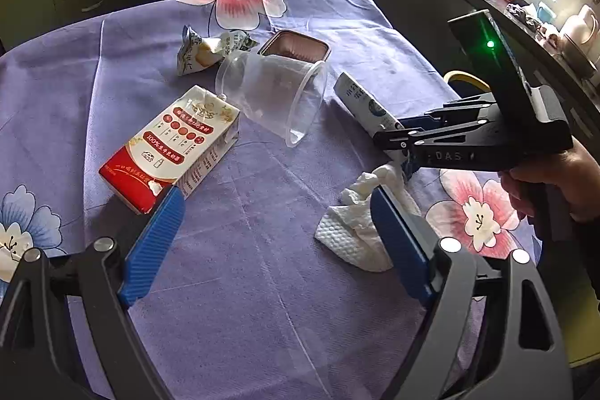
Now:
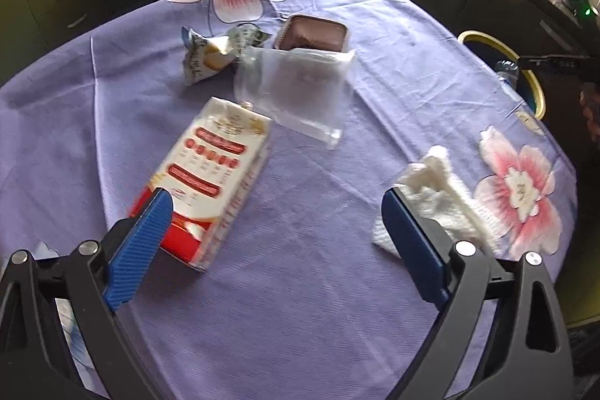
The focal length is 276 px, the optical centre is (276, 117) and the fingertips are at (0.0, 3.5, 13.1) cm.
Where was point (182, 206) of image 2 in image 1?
[149, 167]
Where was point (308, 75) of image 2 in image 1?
[283, 82]
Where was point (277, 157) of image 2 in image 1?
[242, 147]
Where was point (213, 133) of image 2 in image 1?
[188, 113]
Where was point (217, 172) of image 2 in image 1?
[184, 144]
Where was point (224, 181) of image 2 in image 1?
[188, 153]
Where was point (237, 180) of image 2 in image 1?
[200, 154]
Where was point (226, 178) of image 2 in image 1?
[191, 150]
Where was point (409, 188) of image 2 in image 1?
[357, 194]
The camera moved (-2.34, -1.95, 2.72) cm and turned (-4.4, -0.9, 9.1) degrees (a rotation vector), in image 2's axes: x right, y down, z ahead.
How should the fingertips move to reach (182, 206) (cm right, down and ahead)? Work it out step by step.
Match in image 1: (149, 167)
Lens distortion: large, but it mostly cancels out here
With the camera's turn undone = (149, 167) rotated by (4.4, 0.9, -9.1) degrees = (163, 164)
Disparity in y = 164 - 206 = -42 px
Pixels from centre = 164 - 117 = 47 px
Depth = (focal length × move down - pixels from centre × move ahead) / disparity = (276 × (-1.95) - 47 × 2.72) / (-42) = (-538.2 - 127.84) / (-42) = -666.04 / (-42) = 15.9 cm
Right of the camera ≈ -5.9 cm
Down from the camera ≈ 5.5 cm
From the fingertips = (right, down, depth) - fingertips = (-5.9, 5.5, 15.9) - (0.0, 3.5, 13.1) = (-5.9, 2.0, 2.8) cm
If I closed now, would that point be between the fingertips? no
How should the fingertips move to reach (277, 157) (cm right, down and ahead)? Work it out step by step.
Match in image 1: (242, 147)
Lens distortion: small
With the camera's turn undone = (242, 147) rotated by (4.4, 0.9, -9.1) degrees = (250, 130)
Disparity in x = 250 - 277 = -27 px
Pixels from centre = 250 - 276 = -26 px
Depth = (focal length × move right - pixels from centre × move ahead) / disparity = (276 × (-2.34) - (-26) × 2.72) / (-27) = (-645.84 - (-70.72)) / (-27) = -575.12 / (-27) = 21.3 cm
Right of the camera = (x - centre x) × depth / focal length = (277 - 276) × 21.3 / 276 = 0.1 cm
Down from the camera = (y - centre y) × depth / focal length = (157 - 117) × 21.3 / 276 = 3.1 cm
From the fingertips = (right, down, depth) - fingertips = (0.1, 3.1, 21.3) - (0.0, 3.5, 13.1) = (0.1, -0.4, 8.2) cm
If I closed now, would that point be between the fingertips? no
